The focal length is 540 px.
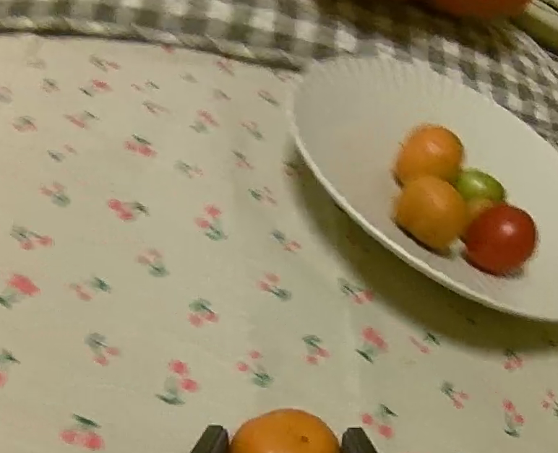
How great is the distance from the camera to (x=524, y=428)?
0.705ft

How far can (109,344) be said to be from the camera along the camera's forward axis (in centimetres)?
19.2

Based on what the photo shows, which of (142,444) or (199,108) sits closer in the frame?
(142,444)

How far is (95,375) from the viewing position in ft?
0.59

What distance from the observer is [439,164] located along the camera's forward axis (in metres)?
0.29

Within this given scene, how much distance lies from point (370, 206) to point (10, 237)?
169 mm

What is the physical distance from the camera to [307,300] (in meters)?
0.23

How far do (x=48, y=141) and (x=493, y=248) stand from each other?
0.23 metres

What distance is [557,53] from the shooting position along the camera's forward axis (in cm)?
58.8

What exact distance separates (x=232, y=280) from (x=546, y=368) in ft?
0.54

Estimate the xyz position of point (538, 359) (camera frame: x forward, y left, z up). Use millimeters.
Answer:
(247, -134, -64)

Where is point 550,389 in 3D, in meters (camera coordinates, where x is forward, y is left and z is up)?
(0.235, -0.136, -0.077)

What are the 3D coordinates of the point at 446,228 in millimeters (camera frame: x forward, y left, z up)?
(239, -76, 0)

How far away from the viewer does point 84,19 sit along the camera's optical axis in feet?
1.07

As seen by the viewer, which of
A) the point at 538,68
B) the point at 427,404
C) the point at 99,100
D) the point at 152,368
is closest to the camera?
the point at 152,368

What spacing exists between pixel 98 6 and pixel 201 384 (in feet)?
0.88

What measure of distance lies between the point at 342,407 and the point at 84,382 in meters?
0.10

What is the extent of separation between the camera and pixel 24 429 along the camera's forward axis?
6.25 inches

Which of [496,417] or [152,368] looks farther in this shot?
[496,417]

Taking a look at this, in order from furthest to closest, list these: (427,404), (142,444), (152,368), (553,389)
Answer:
(553,389)
(427,404)
(152,368)
(142,444)

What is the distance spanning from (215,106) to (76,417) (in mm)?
199

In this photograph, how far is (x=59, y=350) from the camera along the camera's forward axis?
184 millimetres

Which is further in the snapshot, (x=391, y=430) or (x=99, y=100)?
(x=99, y=100)
